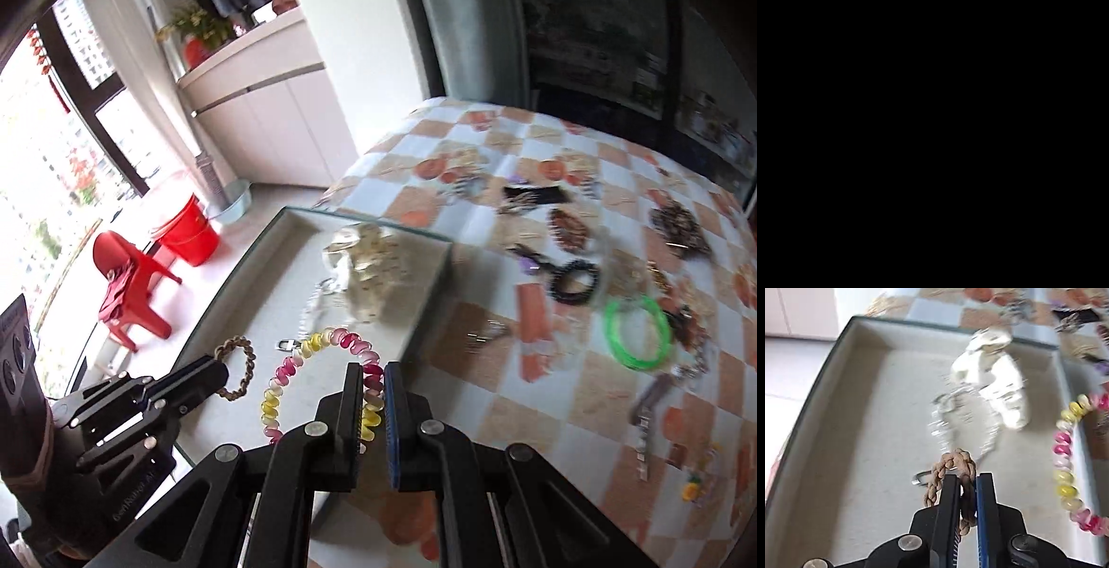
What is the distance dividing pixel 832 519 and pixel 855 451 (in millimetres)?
56

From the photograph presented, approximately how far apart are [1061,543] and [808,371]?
1.07m

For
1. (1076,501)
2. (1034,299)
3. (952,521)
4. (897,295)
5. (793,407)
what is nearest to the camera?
(952,521)

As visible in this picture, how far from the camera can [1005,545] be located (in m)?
0.08

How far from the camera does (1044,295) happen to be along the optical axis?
1.372ft

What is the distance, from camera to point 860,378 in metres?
0.27

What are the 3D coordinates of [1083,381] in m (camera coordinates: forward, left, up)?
(0.304, -0.159, 0.049)

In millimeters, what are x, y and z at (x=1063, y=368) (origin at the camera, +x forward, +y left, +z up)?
(264, -117, 55)

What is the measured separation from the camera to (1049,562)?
6.9cm

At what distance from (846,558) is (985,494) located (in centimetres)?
12.2

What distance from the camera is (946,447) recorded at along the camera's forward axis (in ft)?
0.77

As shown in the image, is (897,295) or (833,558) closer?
(833,558)

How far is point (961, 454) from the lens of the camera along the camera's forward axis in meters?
0.14

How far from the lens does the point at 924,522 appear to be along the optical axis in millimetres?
99

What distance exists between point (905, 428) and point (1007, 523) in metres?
0.16

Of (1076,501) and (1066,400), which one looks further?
(1066,400)

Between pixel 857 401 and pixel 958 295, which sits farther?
pixel 958 295

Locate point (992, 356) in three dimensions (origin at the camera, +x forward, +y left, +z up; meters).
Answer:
(0.248, -0.046, 0.059)

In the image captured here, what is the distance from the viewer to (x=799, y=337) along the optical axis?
1164 millimetres

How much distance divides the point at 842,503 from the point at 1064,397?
0.20 meters

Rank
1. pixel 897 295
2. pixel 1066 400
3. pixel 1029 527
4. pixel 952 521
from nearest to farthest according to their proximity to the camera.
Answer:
pixel 952 521, pixel 1029 527, pixel 1066 400, pixel 897 295

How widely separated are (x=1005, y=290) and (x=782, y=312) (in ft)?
3.07

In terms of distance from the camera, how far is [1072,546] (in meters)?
0.19
